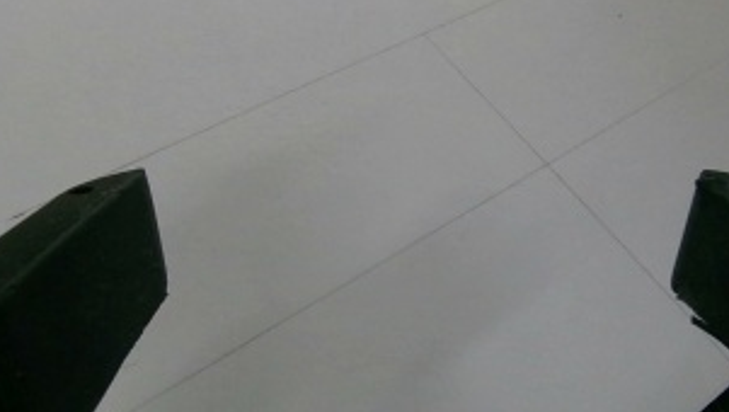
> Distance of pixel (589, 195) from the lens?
Close to 21.8 cm.
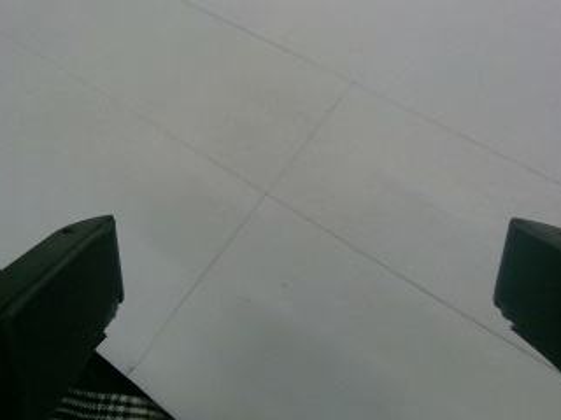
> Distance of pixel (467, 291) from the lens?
Close to 18.5 cm.
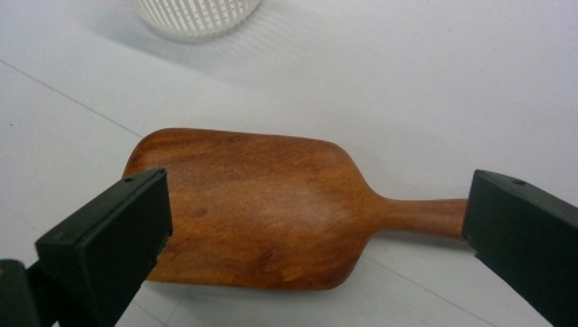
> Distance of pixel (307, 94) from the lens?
Close to 22.3 cm.
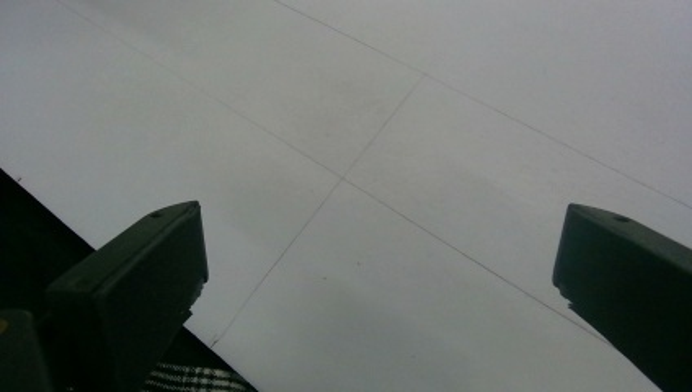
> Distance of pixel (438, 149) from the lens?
Close to 21.0 cm.
